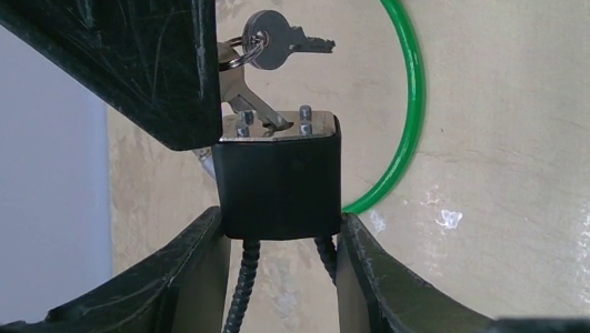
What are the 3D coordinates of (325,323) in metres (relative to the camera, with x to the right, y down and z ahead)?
(0.030, 0.156, 0.483)

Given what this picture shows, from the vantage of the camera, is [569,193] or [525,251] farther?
[525,251]

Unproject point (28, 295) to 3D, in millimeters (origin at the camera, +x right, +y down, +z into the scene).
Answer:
(-374, 181, 687)

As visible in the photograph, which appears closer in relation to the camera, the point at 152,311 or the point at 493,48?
the point at 152,311

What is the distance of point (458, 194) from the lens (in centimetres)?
38.1

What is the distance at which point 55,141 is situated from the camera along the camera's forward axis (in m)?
0.691

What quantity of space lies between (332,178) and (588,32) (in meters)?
0.281

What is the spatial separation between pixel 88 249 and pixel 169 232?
0.632ft

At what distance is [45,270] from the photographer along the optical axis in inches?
27.60

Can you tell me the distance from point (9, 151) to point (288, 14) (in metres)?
0.436

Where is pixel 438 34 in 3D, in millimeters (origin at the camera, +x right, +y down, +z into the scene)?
(115, -106, 374)

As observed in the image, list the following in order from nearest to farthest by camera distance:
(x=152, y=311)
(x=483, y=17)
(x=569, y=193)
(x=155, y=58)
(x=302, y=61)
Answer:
(x=152, y=311), (x=155, y=58), (x=569, y=193), (x=483, y=17), (x=302, y=61)

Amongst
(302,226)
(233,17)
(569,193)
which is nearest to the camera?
(302,226)

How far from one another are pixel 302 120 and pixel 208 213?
1.48 inches

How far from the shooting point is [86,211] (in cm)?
73.8

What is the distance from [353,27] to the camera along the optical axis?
0.423 metres

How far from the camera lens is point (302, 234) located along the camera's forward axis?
13.0 cm

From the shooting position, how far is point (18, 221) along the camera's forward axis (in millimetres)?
665

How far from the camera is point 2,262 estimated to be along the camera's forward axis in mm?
656

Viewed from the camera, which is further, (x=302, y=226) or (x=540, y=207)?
(x=540, y=207)

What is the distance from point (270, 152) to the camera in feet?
0.385

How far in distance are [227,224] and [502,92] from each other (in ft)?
0.949

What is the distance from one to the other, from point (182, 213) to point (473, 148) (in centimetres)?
38.2
